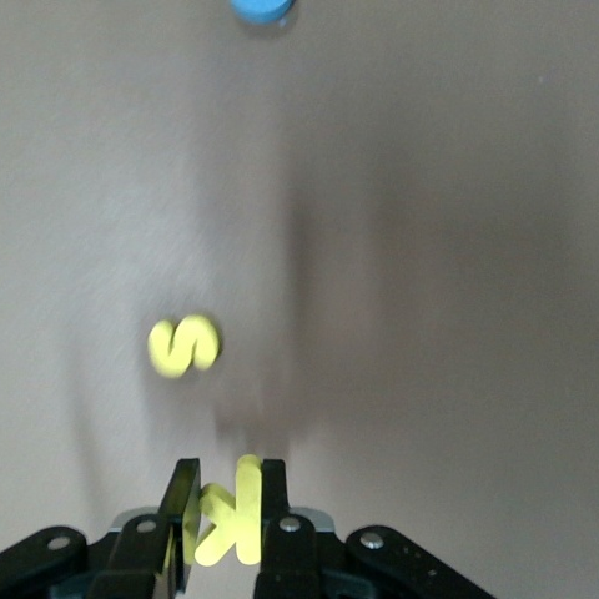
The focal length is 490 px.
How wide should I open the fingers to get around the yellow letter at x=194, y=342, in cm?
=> 1.7 centimeters.
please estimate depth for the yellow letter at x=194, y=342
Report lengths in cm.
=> 18.0 centimeters.
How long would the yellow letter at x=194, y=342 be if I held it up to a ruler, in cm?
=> 2.6 centimeters.
